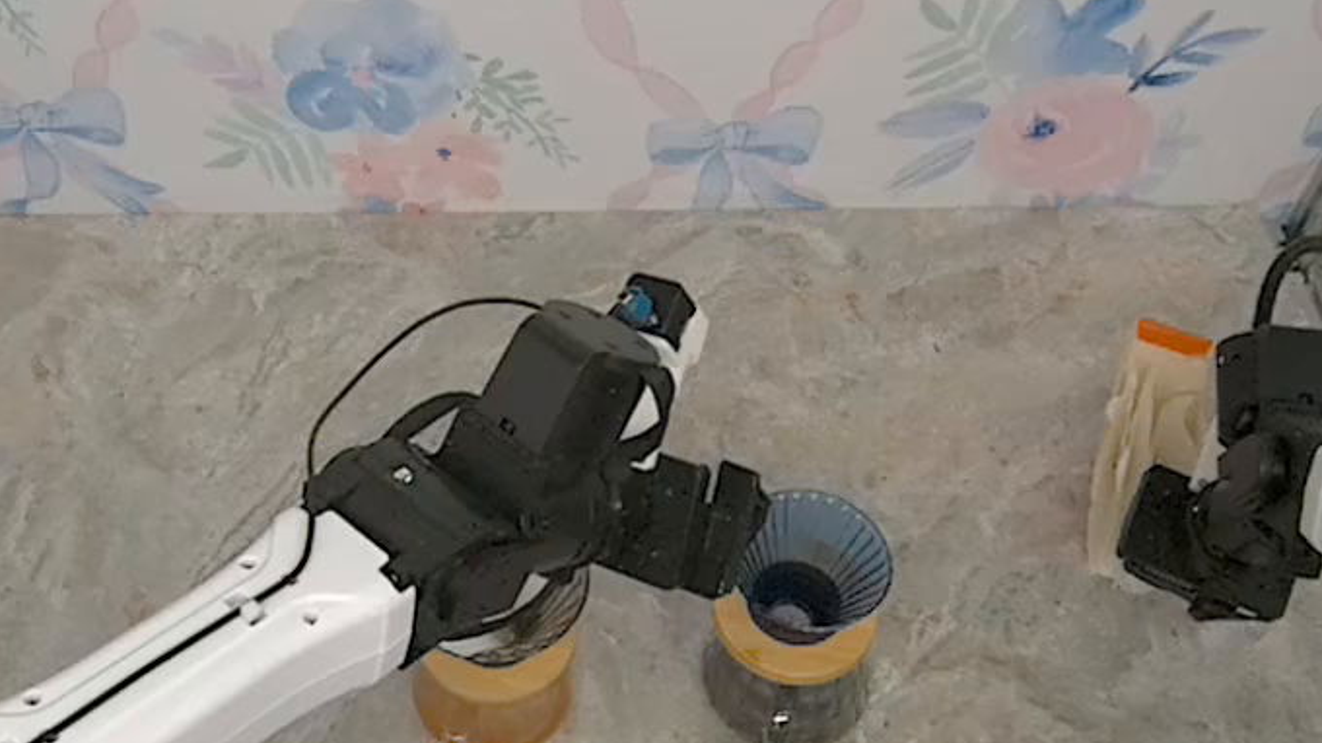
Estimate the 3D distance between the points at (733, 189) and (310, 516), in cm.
76.4
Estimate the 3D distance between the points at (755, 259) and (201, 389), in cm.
46.5
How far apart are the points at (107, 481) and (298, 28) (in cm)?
37.3
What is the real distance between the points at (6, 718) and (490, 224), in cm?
80.8
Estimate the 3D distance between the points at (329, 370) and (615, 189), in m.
0.300
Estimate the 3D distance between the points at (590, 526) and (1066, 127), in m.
0.725
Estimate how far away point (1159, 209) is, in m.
1.254
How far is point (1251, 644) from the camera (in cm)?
99.0
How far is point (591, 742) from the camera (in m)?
0.943
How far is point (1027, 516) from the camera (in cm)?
105.1
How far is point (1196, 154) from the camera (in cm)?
121.4
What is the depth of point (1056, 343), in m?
1.162
